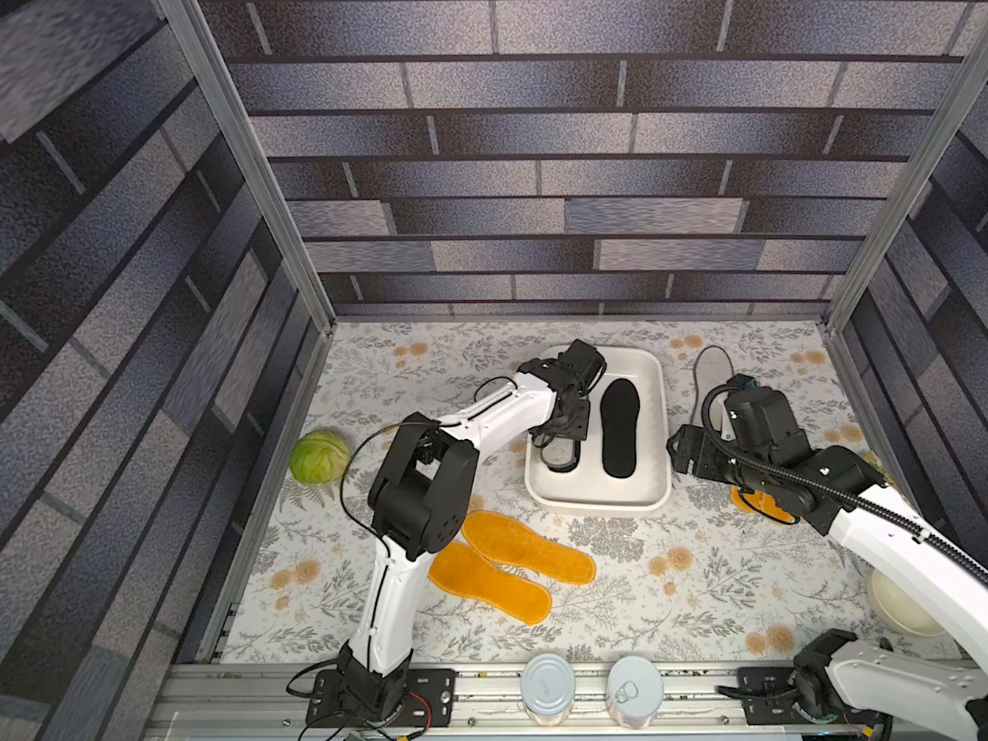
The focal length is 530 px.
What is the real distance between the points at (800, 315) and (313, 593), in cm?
117.2
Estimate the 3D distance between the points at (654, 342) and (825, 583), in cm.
56.9
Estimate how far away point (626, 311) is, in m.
1.274
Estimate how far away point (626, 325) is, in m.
1.228
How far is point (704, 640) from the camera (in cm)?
80.9
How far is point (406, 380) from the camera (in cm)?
112.7
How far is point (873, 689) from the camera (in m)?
0.588
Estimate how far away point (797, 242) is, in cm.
112.6
